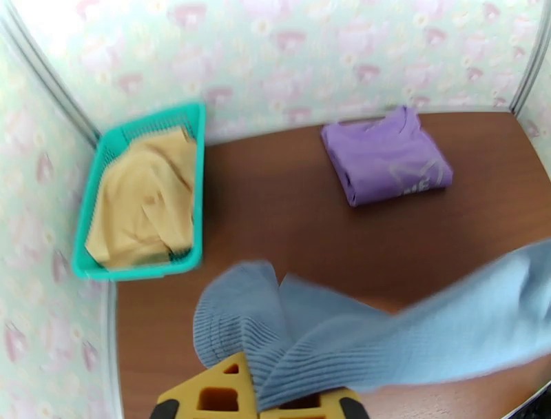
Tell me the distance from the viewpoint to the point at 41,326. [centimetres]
Approximately 34 cm
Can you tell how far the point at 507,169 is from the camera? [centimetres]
Approximately 49 cm
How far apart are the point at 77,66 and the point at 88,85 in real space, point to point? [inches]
Approximately 2 in
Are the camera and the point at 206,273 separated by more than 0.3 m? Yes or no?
Yes
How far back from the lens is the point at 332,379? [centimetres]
Approximately 7 cm
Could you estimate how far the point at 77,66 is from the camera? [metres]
Approximately 0.39 m
